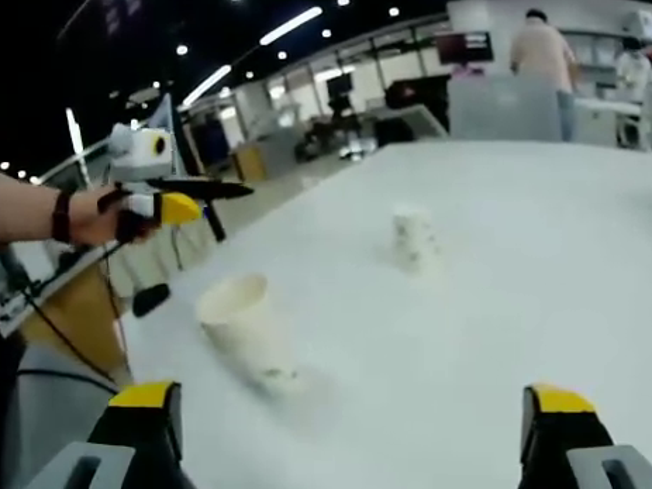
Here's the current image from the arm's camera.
How far from the camera would you say the tipped paper cup at (242, 324) is? Answer in meters. Number only.
0.214
How far away from the viewer does pixel (148, 233) sit? Answer in meters. Number only.
0.348
The upright paper cup at (413, 238) is how far from pixel (407, 431)? Answer in meters. Number only.
0.232
Tell me the distance from the camera to pixel (303, 267). Answer in meters. Number only.
0.488
From this vantage point, how far off is the upright paper cup at (413, 238)? Answer in meters. Number only.
0.362
What's the camera depth reading for pixel (237, 124)? Answer in meters. Number only.
5.318
Which of pixel (407, 431) and pixel (197, 354) is the camera farther from?
pixel (197, 354)
